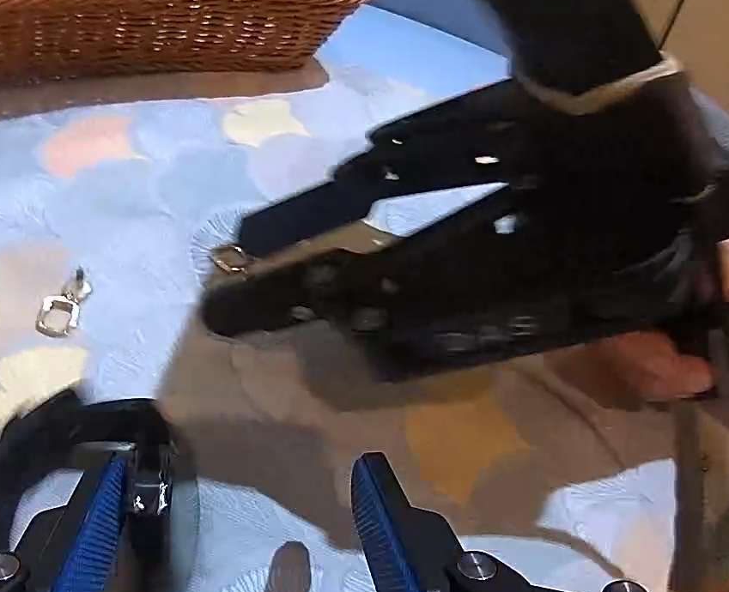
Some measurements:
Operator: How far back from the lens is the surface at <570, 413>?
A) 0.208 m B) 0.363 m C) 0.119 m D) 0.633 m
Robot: A
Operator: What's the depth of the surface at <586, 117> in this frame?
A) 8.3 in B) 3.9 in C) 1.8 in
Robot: B
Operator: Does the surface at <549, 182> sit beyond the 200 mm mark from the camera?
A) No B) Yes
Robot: A
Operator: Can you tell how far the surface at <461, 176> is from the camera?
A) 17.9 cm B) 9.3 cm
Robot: A
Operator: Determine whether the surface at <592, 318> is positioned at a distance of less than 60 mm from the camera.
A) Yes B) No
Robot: B
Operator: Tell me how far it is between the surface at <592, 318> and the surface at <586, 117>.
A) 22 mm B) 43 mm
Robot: B
